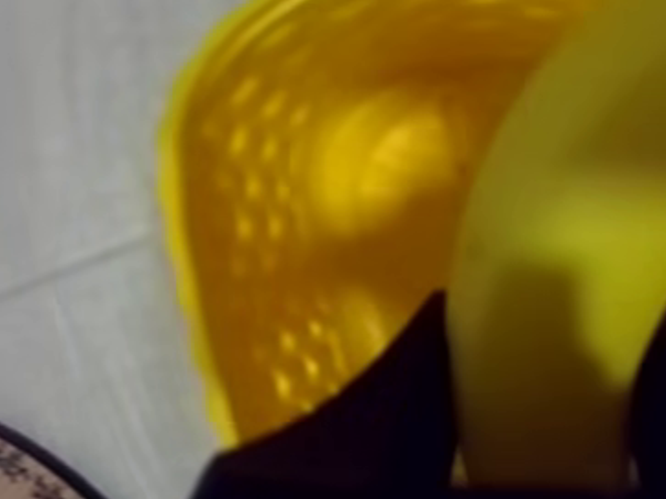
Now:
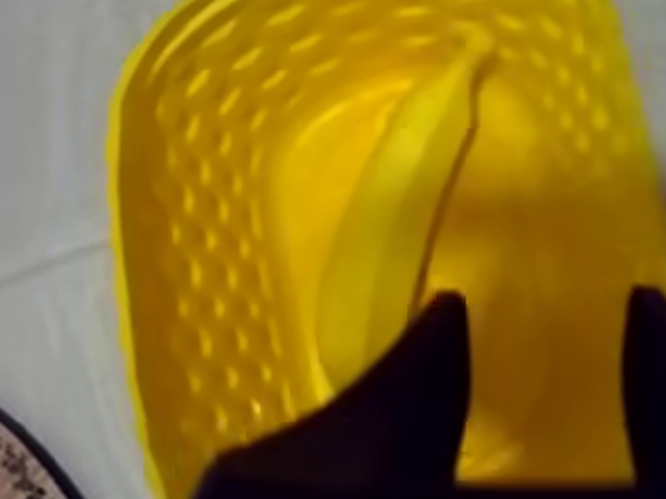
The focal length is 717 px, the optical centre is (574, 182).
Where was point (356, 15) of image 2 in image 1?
[425, 4]
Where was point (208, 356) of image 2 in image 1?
[292, 402]
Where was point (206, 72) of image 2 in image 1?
[257, 75]
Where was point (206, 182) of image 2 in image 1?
[253, 196]
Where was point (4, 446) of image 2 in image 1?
[33, 478]
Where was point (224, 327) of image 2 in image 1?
[299, 361]
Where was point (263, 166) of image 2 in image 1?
[308, 162]
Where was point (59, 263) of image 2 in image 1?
[69, 272]
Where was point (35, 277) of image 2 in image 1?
[42, 289]
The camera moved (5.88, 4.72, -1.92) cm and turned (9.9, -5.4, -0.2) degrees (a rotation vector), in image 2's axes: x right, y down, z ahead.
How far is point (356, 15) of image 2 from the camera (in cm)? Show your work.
In image 1: (425, 4)
Lens distortion: too large to triangulate
Depth by eye ~ 27.3 cm
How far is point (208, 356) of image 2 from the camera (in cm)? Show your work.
In image 1: (292, 402)
Lens distortion: too large to triangulate
Depth by eye ~ 22.9 cm
